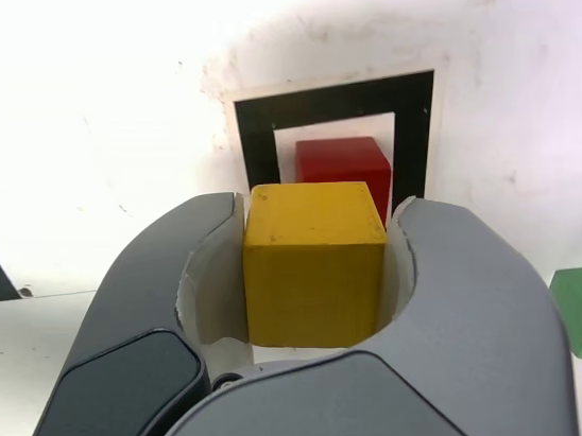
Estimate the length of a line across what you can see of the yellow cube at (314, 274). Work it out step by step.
True size ≈ 5.3 cm
Edge pixels: (314, 182), (314, 346)
Size in pixels = 346 − 182 = 164 px
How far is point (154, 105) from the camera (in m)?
0.208
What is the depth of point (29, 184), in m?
0.235
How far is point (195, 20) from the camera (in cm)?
18.6
